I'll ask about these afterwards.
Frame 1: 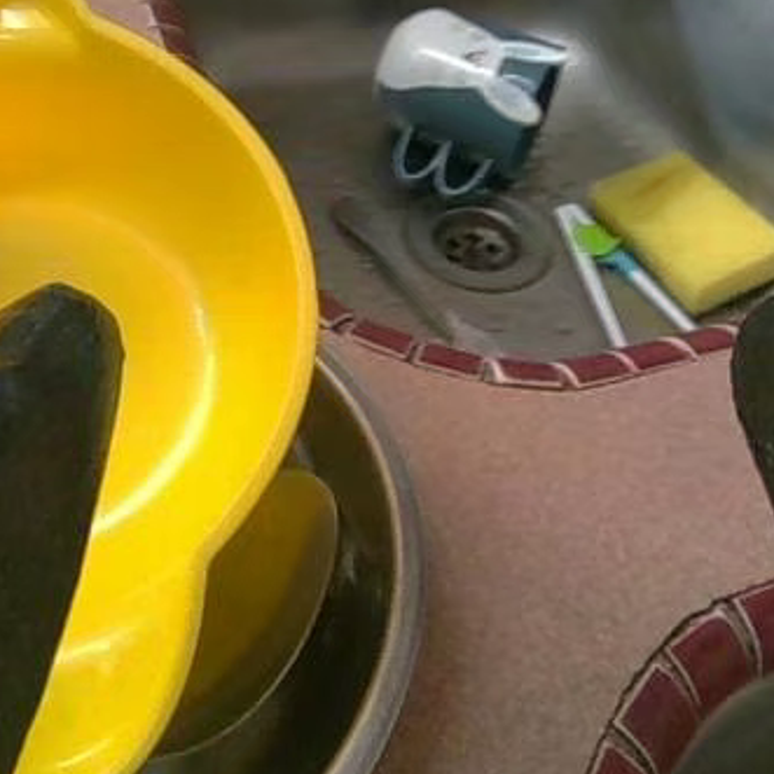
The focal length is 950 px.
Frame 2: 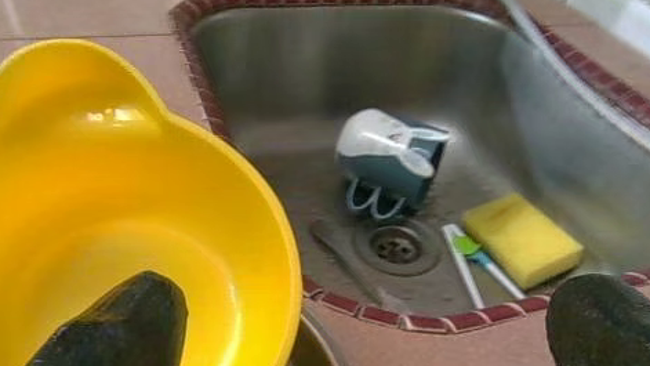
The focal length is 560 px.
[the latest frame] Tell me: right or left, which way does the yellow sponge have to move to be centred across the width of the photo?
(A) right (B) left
B
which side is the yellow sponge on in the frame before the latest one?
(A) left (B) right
B
